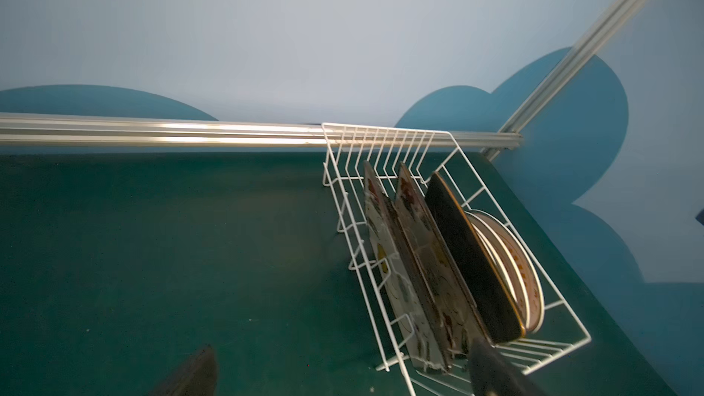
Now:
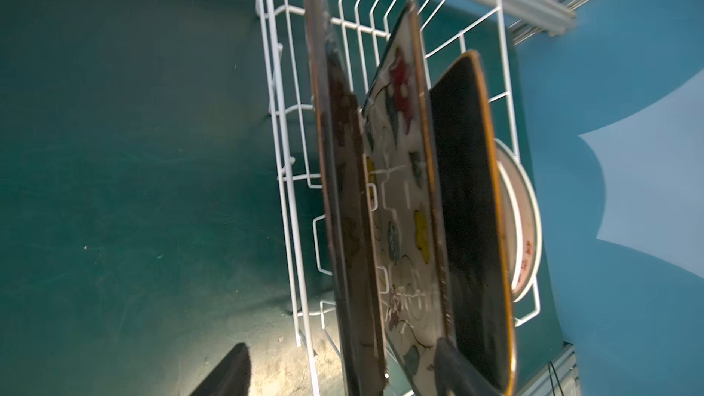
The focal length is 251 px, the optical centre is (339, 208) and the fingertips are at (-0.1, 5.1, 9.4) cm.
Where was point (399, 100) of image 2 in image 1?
[409, 198]
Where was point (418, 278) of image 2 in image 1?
[452, 289]
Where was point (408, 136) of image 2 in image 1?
[418, 212]
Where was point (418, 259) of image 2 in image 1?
[445, 270]
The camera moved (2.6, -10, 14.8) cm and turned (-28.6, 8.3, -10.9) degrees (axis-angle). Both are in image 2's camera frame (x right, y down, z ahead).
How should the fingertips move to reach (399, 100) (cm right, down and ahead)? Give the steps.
Match in image 1: (409, 198)
Lens distortion: small, but non-square pixels can throw off triangulation
Depth ≈ 14.9 cm
Right of the camera ≈ 3.6 cm
Down from the camera ≈ -6.0 cm
Offset = (right, down, depth) - fingertips = (3.6, -6.0, 14.9) - (-0.1, 5.1, 9.4) = (3.7, -11.1, 5.5) cm
Between the fingers? no
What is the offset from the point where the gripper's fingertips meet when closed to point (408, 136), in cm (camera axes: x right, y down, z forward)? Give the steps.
Match in image 1: (418, 212)
Lens distortion: small, but non-square pixels can throw off triangulation
Depth ≈ 14.7 cm
Right of the camera ≈ 4.0 cm
Down from the camera ≈ -3.9 cm
Offset = (right, down, depth) - fingertips = (4.0, -3.9, 14.7) - (-0.1, 5.1, 9.4) = (4.1, -9.0, 5.3) cm
Between the fingers? no
